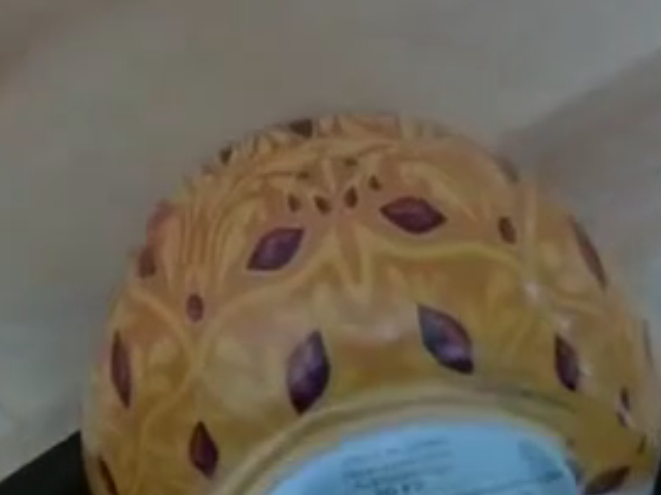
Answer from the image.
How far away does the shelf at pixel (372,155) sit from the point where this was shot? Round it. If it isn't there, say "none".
none
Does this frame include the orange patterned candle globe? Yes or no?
Yes
